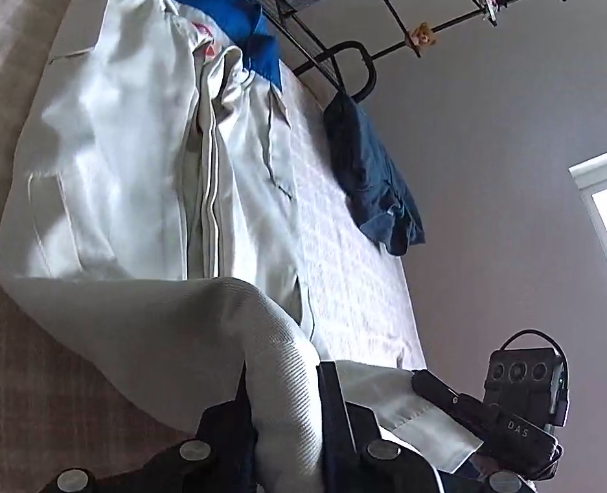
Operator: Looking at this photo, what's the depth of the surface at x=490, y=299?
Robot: 126 centimetres
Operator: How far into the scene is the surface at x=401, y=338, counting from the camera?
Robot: 72 centimetres
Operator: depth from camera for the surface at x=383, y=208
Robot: 76 centimetres
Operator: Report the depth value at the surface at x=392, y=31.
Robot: 139 centimetres
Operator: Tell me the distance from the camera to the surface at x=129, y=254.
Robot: 22 centimetres
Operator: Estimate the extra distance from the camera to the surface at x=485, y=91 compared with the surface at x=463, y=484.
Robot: 135 centimetres
